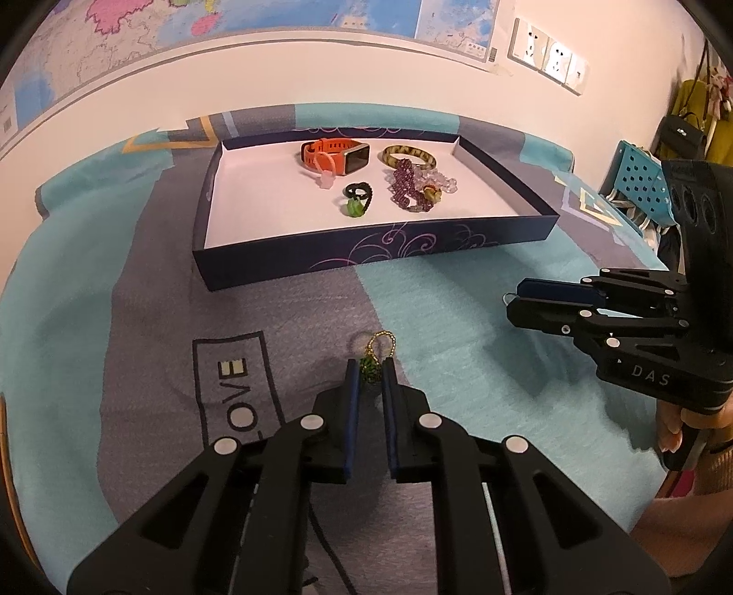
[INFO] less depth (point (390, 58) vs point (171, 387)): point (171, 387)
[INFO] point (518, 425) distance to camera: 12.1 centimeters
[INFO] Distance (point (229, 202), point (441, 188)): 19.6 centimeters
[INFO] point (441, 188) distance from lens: 25.6 centimeters
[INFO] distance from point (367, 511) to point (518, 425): 8.7 centimeters
